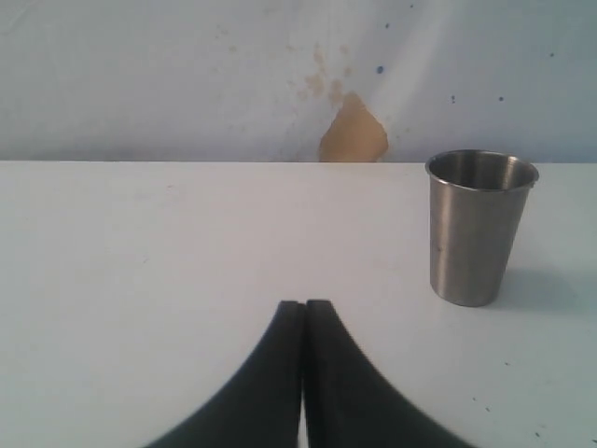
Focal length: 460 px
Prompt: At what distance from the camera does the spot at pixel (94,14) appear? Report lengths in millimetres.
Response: 700 millimetres, roughly.

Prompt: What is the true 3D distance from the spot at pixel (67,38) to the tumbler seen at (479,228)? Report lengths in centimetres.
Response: 67.1 centimetres

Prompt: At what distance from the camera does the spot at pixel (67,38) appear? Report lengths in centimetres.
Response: Estimated at 72.0 centimetres.

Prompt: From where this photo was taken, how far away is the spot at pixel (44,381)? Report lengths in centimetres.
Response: Approximately 35.4 centimetres.

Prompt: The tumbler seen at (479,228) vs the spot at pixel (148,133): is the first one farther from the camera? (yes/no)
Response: No.

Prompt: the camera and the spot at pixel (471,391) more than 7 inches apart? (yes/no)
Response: Yes.

